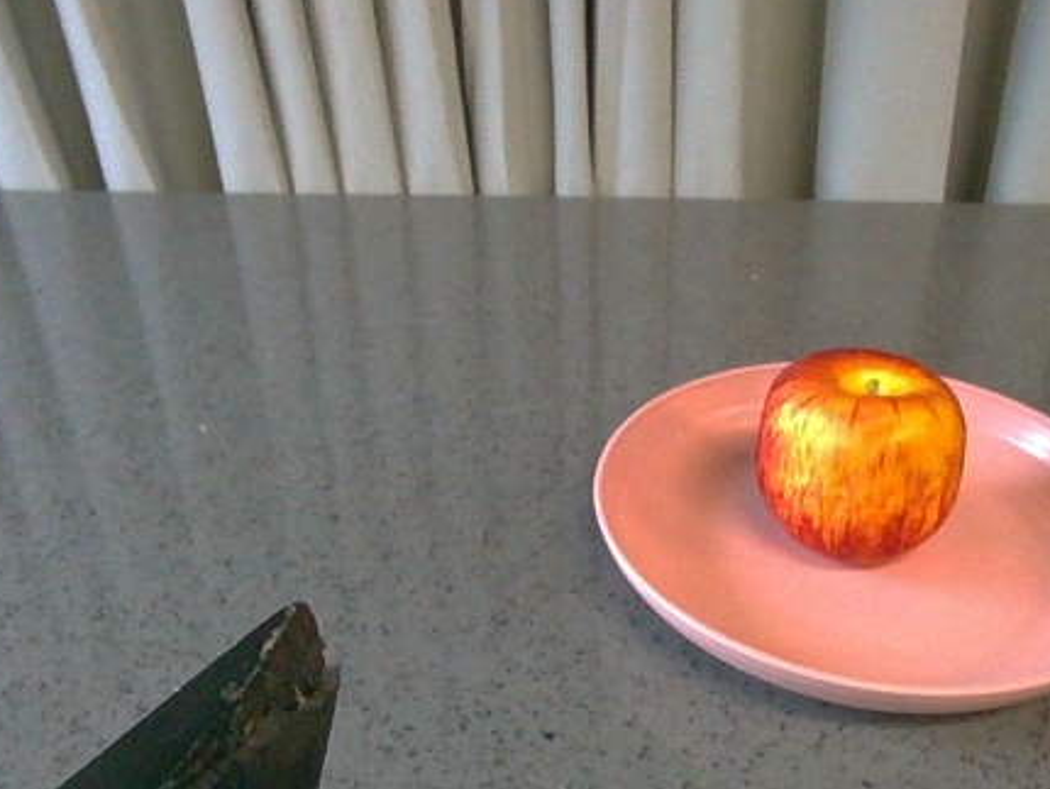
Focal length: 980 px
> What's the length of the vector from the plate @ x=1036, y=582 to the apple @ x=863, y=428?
A string stretched from the plate @ x=1036, y=582 to the apple @ x=863, y=428 would measure 8.7 centimetres.
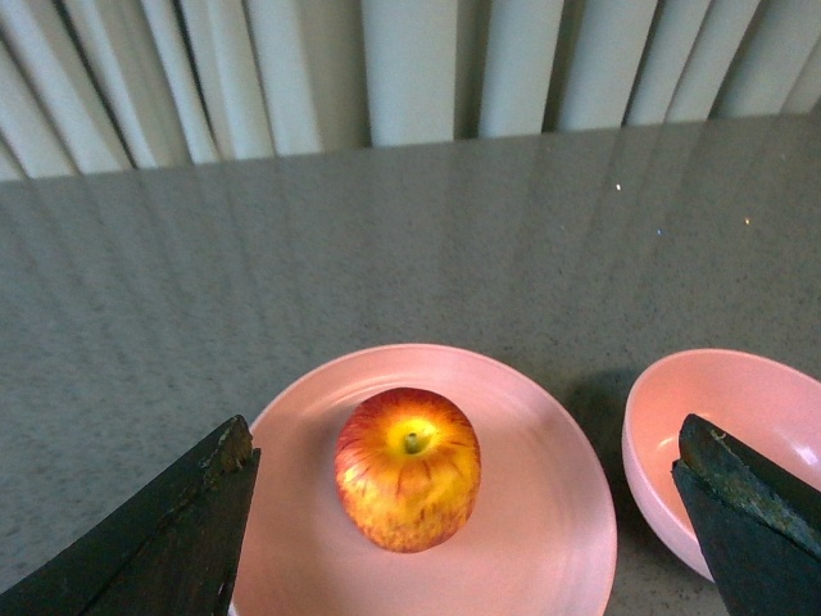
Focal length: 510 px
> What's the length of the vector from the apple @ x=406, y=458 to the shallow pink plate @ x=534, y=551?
A string stretched from the apple @ x=406, y=458 to the shallow pink plate @ x=534, y=551 would measure 9.1 centimetres.
